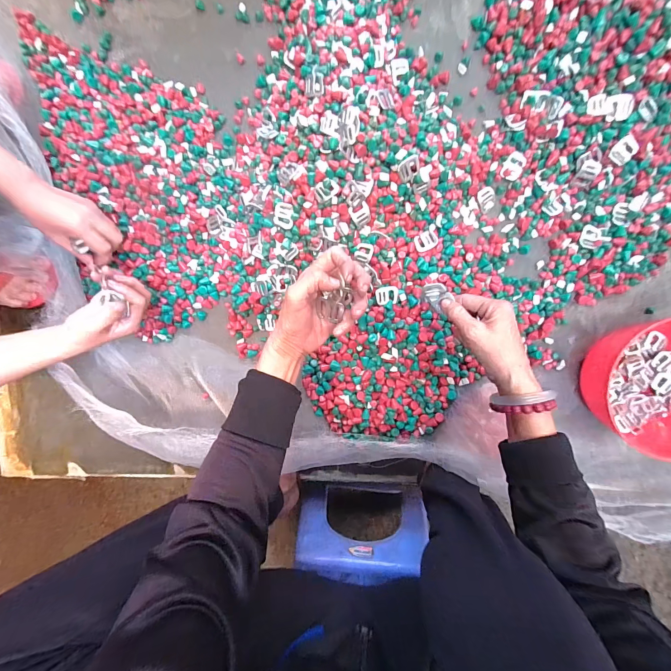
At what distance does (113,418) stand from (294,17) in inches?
25.18

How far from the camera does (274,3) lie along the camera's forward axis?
49.2 cm

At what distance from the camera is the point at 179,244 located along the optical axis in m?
0.522

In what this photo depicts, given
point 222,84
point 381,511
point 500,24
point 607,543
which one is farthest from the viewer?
point 381,511

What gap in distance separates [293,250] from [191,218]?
177 mm

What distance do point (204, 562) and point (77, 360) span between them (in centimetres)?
44.7

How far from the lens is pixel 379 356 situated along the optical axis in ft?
1.627

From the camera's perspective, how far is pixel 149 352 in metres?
0.558

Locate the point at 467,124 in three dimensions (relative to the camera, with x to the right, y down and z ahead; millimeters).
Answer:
(192, -305, 479)

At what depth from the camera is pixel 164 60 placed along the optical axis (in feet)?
1.712

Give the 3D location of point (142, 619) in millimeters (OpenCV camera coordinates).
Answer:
(-121, 178, 198)

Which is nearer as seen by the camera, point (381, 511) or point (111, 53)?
point (111, 53)

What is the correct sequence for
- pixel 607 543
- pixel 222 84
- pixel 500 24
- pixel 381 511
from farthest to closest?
pixel 381 511
pixel 222 84
pixel 500 24
pixel 607 543

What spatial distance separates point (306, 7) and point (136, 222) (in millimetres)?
393

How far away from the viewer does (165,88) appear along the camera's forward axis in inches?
20.32

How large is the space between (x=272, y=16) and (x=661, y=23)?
50.5 centimetres

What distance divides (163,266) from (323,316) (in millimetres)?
316

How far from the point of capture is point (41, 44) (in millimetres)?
533

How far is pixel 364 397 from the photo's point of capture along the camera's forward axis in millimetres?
510

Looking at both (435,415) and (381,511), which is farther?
(381,511)

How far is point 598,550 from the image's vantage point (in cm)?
27.5

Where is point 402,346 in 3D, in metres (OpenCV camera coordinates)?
(0.100, 0.018, 0.478)

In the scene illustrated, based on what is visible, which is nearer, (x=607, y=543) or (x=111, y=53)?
(x=607, y=543)
